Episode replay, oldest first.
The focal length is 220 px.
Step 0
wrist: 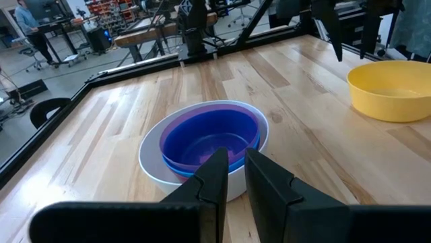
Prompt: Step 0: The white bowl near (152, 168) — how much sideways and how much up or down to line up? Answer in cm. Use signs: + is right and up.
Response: -8.8, -8.2

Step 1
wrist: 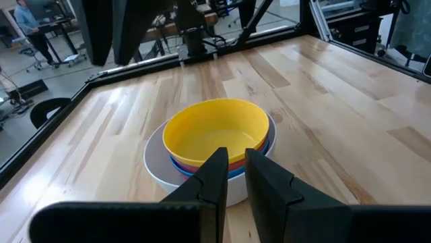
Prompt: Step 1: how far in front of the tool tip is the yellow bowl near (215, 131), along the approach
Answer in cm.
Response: 19.1

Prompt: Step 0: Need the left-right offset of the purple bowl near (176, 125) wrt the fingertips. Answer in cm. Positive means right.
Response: -6.9

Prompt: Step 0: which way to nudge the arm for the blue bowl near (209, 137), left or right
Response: left

